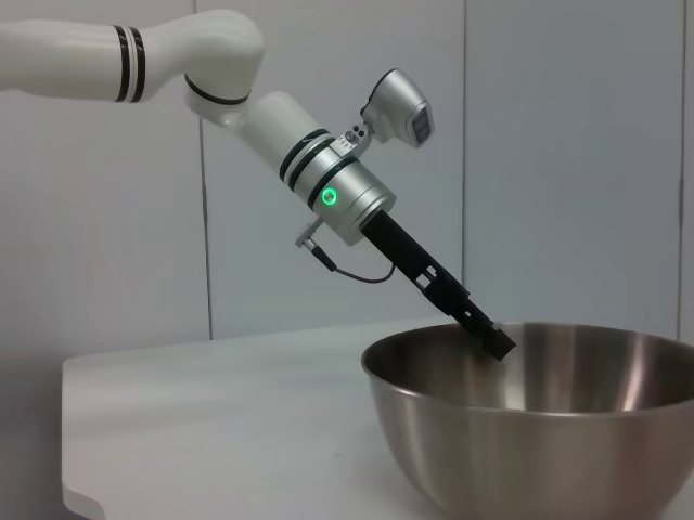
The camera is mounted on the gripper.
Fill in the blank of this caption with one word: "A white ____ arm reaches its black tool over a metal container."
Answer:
Robot
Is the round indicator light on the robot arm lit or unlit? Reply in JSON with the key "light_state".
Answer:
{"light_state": "lit"}
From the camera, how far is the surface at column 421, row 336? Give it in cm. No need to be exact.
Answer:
55
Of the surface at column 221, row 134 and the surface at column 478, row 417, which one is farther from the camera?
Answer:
surface at column 221, row 134
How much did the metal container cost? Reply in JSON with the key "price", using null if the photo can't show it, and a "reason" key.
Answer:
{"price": null, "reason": "The photo doesn't show what the container cost."}
